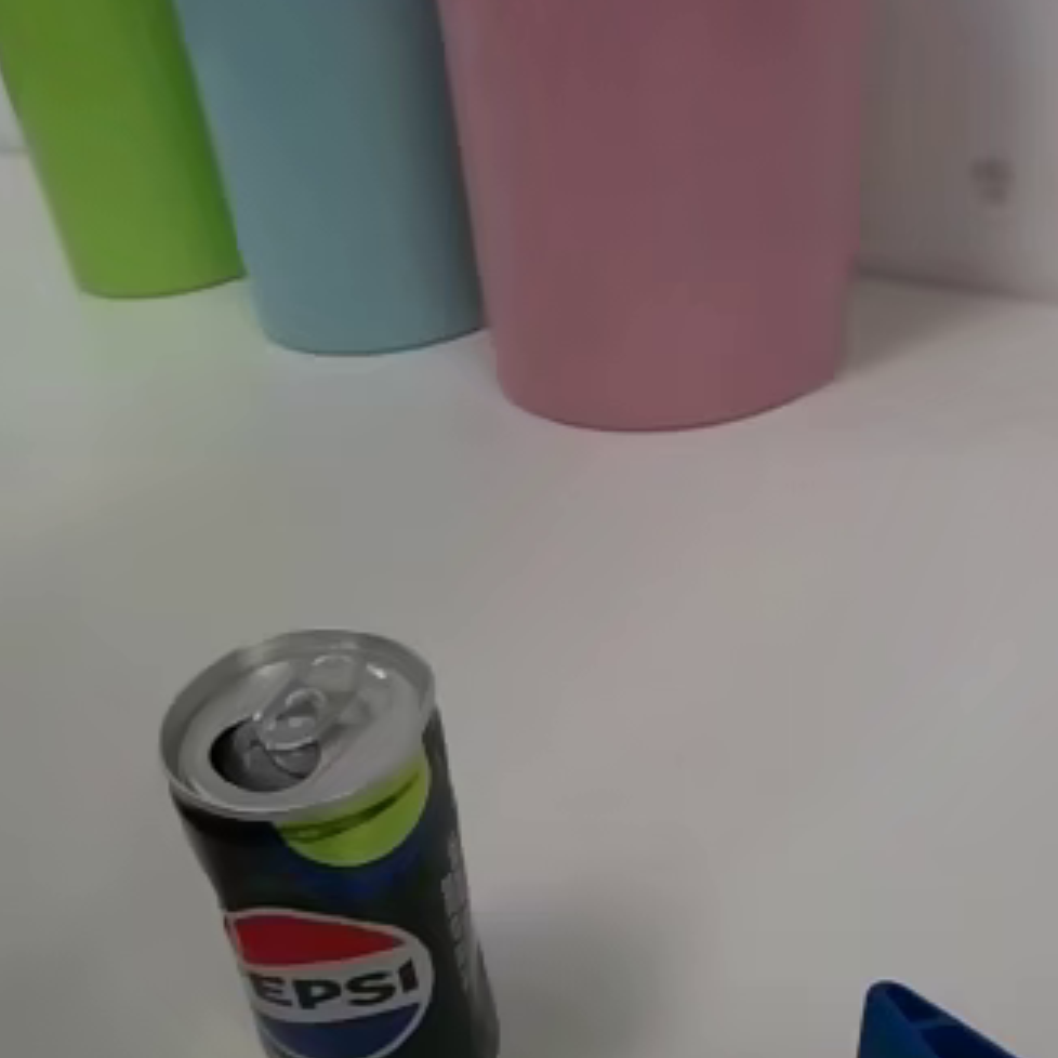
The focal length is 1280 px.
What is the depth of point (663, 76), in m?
0.421
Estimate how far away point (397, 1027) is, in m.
0.252
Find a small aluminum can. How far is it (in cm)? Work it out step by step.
Location: (342, 877)
Endpoints: (221, 912), (463, 864)
Apparent span = sqrt((463 - 221)**2 + (912 - 864)**2) = 247 px
Real span ~ 4.7 cm
Distance from the camera = focal length * real span / apparent span = 1280 * 4.7 / 247 = 24.4 cm
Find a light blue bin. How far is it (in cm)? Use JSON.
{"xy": [309, 69], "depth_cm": 53.0}
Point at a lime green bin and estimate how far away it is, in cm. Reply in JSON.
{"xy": [95, 50], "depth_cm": 63.9}
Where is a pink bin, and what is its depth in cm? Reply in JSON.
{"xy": [650, 69], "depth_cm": 42.1}
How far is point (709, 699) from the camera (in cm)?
37.4
